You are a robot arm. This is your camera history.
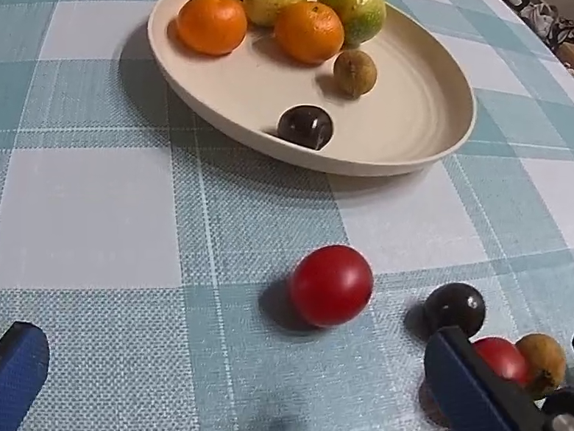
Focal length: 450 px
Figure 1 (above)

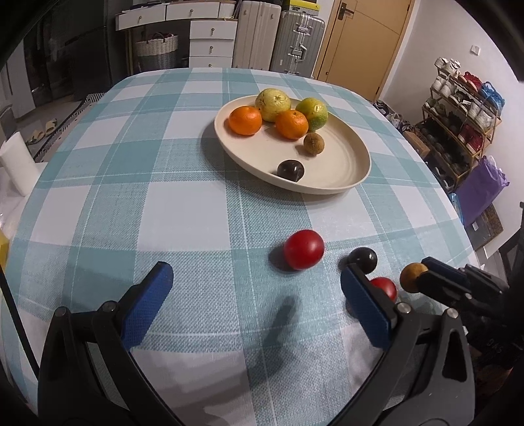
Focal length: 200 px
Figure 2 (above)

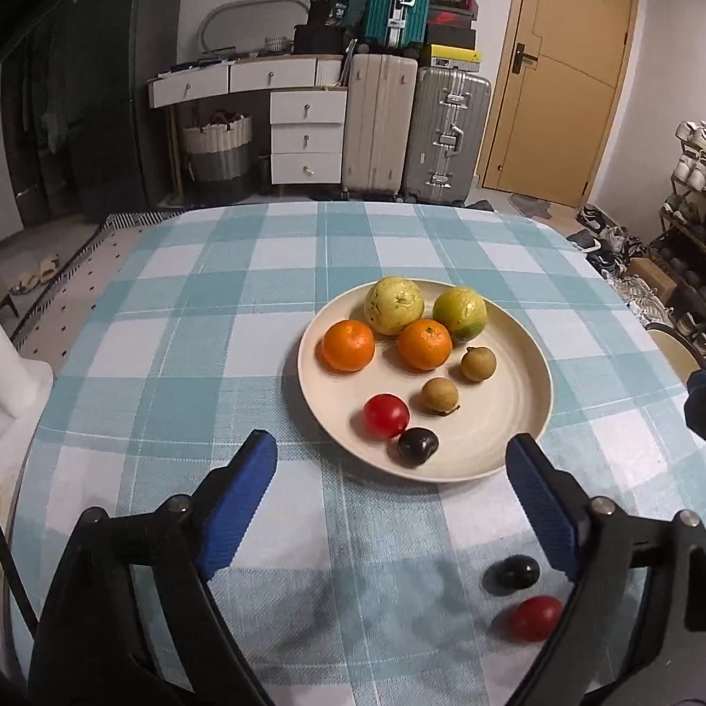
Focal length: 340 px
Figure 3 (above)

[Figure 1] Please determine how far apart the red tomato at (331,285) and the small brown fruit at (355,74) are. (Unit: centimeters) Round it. 14 centimetres
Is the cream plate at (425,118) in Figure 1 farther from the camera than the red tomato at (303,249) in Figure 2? Yes
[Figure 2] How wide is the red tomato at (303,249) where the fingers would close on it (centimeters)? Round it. 3 centimetres
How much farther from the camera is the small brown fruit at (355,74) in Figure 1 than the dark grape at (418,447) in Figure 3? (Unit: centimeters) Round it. 4 centimetres
